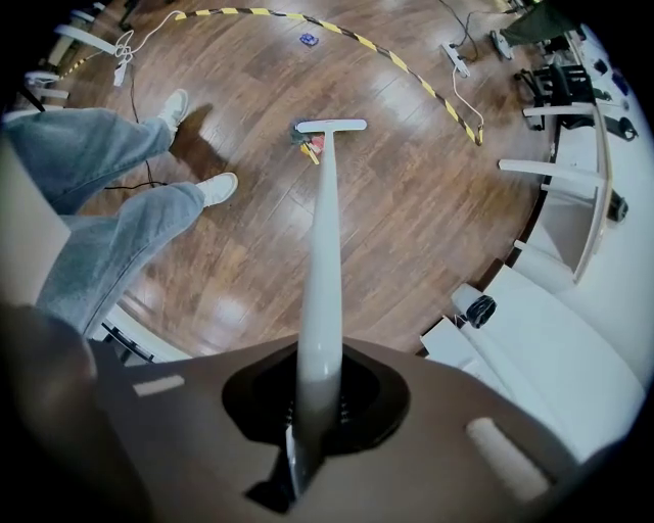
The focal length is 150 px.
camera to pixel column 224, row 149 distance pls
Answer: about 47.6 centimeters
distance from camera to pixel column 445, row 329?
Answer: about 102.4 centimeters
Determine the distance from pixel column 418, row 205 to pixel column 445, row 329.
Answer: about 107.1 centimeters
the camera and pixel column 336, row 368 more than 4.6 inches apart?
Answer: no
